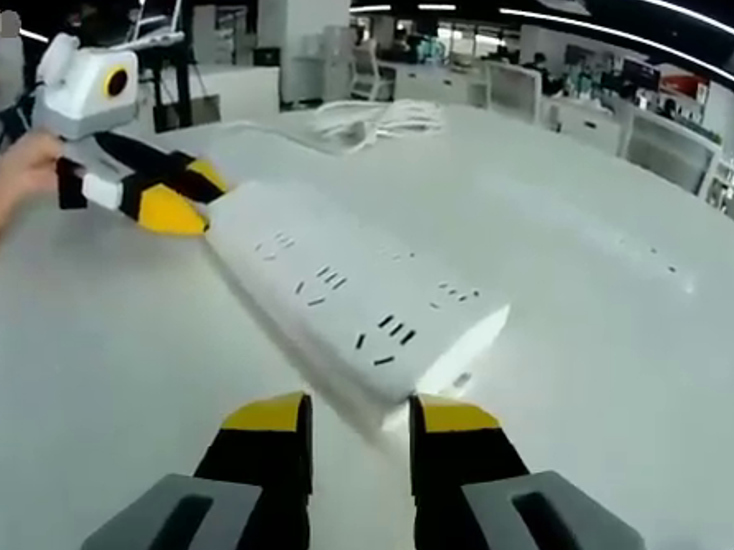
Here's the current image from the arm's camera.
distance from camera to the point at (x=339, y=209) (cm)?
Approx. 24.0 centimeters.
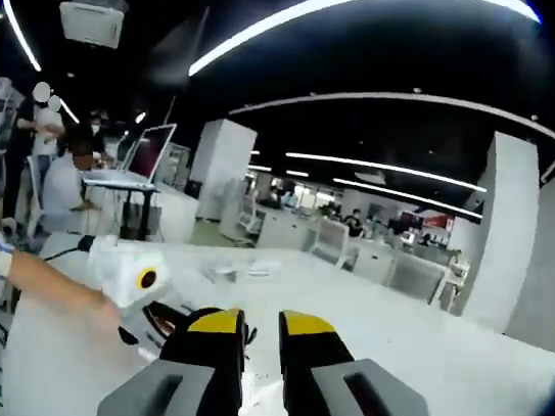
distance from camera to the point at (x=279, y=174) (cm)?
Approx. 538.5 centimeters.
